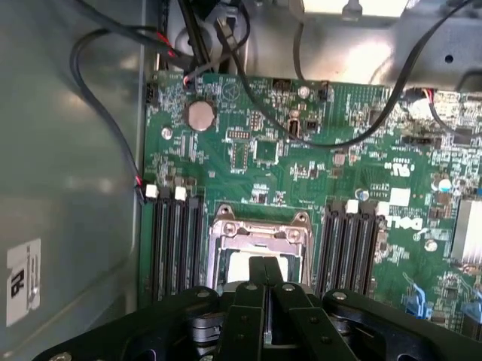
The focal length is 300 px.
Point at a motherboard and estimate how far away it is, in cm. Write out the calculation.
Position in the image: (372, 218)
Edge pixels: (159, 191), (476, 215)
Size in pixels = √((476 - 159)² + (215 - 191)²) = 318 px
Actual size ≈ 21.4 cm
Depth = focal length · actual size / size in pixels = 300 · 21.4 / 318 = 20.2 cm
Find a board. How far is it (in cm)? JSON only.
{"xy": [243, 165], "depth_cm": 21.6}
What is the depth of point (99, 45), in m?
0.15
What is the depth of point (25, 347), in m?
0.12
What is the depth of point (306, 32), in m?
0.21
